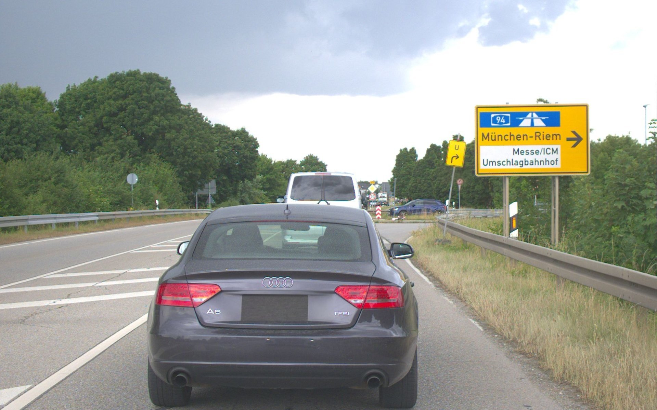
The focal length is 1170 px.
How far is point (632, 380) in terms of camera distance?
8319mm

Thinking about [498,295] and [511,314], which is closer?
[511,314]

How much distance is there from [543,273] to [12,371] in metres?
9.75

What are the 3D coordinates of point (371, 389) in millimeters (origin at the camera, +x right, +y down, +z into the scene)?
(272, 1131, 7063)

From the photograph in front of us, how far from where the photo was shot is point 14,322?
1319 cm

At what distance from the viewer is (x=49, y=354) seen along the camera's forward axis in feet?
35.0

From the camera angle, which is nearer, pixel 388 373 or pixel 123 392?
pixel 388 373

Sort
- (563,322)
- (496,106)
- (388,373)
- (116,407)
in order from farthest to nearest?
(496,106), (563,322), (116,407), (388,373)

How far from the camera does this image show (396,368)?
6.98 meters

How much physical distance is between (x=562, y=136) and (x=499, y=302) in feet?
36.4

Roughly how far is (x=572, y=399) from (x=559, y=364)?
50.1 inches

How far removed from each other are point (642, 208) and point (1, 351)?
1190 cm

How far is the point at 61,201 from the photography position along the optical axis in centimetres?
4805

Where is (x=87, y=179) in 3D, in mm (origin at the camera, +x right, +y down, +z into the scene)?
(-10976, -973, 53973)

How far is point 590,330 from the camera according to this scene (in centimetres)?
1091

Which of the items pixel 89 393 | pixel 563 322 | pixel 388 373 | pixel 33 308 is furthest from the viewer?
pixel 33 308

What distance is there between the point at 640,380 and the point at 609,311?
420 cm

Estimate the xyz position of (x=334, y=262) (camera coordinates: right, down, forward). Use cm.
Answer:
(5, 38, 719)

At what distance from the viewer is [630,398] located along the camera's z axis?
7.75m

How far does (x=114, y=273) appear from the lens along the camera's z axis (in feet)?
69.2

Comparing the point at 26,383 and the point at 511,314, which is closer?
the point at 26,383

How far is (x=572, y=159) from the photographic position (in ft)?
80.7

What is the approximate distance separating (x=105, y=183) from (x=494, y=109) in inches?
1532
